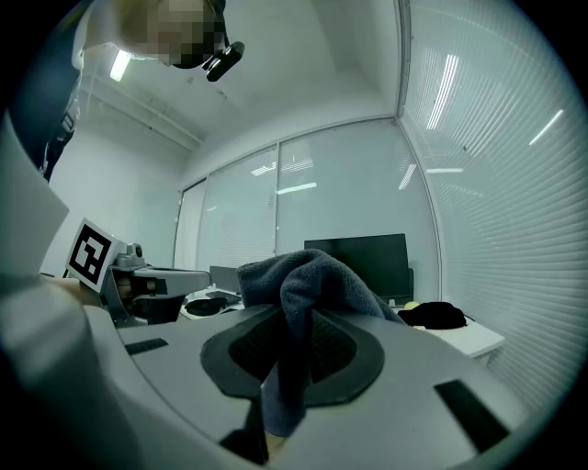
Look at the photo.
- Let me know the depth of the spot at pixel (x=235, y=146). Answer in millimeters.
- 1770 mm
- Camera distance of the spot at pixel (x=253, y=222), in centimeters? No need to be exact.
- 138 cm
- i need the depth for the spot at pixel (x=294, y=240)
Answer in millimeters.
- 1155 mm
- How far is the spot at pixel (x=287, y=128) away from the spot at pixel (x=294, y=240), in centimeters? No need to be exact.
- 133 cm
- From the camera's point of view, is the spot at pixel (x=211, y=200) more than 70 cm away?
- yes
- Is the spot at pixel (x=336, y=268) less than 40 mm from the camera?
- no
